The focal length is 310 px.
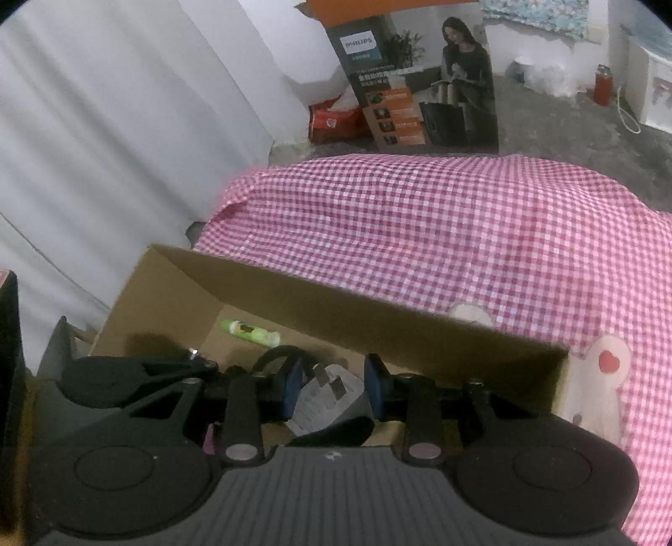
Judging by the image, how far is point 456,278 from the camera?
232 millimetres

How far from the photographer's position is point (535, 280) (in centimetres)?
19.9

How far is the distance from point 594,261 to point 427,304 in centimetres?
14.0

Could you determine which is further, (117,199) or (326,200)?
(117,199)

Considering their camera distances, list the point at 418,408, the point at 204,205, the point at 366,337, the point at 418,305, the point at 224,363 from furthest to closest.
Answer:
the point at 204,205 → the point at 224,363 → the point at 418,305 → the point at 366,337 → the point at 418,408

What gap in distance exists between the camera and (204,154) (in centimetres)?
106.3

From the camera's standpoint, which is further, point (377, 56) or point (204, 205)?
point (204, 205)

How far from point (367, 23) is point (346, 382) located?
2.741 ft

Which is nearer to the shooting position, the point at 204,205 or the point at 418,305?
the point at 418,305

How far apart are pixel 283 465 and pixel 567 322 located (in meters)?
0.211

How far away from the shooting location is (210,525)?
3.7 centimetres

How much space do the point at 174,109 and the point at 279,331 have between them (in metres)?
1.062

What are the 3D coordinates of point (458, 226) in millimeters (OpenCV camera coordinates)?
(101, -51, 241)

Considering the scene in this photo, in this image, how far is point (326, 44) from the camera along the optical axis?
112.1cm

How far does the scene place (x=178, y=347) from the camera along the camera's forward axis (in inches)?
10.93

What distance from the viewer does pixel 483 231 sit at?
9.11 inches

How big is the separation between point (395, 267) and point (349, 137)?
3.181 ft

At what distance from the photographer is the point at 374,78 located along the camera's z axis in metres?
0.755

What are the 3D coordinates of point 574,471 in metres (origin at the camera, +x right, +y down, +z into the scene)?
(0.048, 0.036, 0.041)

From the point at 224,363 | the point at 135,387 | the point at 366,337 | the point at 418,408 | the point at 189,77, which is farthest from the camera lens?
the point at 189,77

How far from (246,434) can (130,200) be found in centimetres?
119.1

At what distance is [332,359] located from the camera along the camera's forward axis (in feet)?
0.776

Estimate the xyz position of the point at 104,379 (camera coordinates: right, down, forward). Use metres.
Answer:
(-0.100, 0.039, 0.109)
